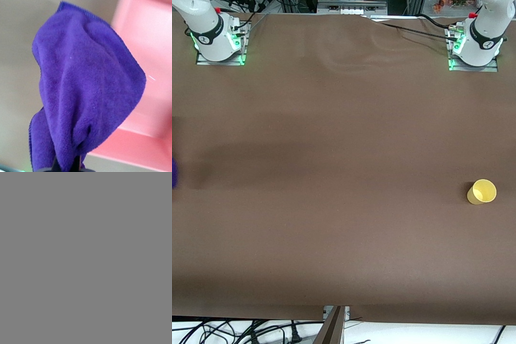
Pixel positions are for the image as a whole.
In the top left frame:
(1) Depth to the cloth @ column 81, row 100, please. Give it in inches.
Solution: 5.6 in
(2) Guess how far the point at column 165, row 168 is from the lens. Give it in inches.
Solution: 16.3 in
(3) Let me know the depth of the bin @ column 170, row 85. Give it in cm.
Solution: 42.1 cm
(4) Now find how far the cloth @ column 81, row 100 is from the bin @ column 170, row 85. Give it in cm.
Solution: 33.7 cm
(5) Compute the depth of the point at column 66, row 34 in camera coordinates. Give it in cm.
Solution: 16.4 cm
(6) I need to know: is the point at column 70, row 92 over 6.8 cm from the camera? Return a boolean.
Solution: True
